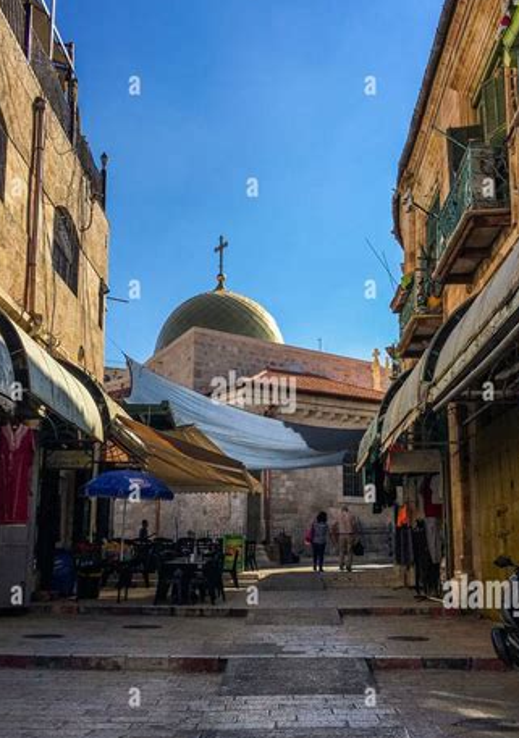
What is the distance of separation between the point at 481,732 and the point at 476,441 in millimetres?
7761

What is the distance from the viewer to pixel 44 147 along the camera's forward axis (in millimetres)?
14560

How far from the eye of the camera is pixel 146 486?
14295 mm

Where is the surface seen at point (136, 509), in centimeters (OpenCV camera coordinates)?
(-464, 531, 2982)

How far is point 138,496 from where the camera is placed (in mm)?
14157

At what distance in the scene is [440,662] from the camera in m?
8.00

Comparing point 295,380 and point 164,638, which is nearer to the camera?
point 164,638

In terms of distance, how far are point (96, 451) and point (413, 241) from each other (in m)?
9.14

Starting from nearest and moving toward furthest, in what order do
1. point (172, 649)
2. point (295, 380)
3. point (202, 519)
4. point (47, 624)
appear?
point (172, 649), point (47, 624), point (202, 519), point (295, 380)

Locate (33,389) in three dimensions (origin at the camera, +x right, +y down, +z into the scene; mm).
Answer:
(-2854, 270, 10066)

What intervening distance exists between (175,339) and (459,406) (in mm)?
29541

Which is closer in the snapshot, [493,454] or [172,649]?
[172,649]

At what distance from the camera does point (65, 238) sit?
1696 centimetres

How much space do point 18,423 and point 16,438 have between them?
0.72 feet

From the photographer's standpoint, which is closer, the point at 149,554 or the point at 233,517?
the point at 149,554

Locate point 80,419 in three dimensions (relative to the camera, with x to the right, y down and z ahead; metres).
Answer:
(-2.85, 0.80, 12.66)

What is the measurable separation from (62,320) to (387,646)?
388 inches

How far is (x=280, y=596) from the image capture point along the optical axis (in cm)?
1562

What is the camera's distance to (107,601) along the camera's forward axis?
14.0 metres

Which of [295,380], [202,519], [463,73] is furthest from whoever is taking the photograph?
[295,380]

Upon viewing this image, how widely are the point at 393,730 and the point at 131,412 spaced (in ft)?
57.8

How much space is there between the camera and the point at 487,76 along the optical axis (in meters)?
12.8

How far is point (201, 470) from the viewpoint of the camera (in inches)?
668
